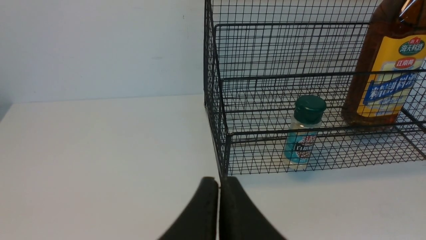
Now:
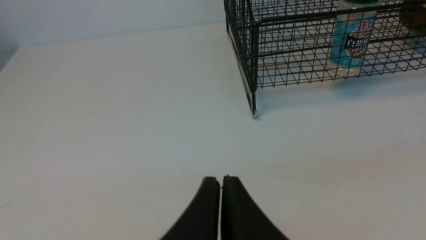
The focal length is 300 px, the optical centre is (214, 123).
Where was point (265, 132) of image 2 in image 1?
hidden
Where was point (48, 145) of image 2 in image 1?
[45, 212]
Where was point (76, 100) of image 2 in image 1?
[70, 166]
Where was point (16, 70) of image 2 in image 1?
[12, 128]
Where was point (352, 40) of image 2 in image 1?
[300, 146]
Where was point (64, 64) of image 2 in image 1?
[58, 126]
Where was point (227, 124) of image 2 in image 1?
hidden
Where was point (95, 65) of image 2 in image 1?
[87, 130]
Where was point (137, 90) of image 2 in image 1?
[125, 159]
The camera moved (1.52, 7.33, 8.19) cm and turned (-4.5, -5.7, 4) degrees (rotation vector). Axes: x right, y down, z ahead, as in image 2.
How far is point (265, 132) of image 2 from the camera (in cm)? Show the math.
Match in image 1: hidden, so can't triangulate
Estimated depth ≈ 33.4 cm
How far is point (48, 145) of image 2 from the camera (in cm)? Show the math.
Match in image 1: (45, 212)
Lens distortion: small
Without the rotation = (45, 212) rotated by (4.5, 5.7, -4) degrees = (91, 193)
Disparity in y = 193 − 145 = 48 px
Pixels from centre = 193 − 123 = 70 px
Depth = (focal length × move down − pixels from centre × move ahead) ÷ disparity = (300 × 7.33 − 70 × 8.19) ÷ 48 = (2199 − 573.3) ÷ 48 = 1625.7 ÷ 48 = 33.9 cm
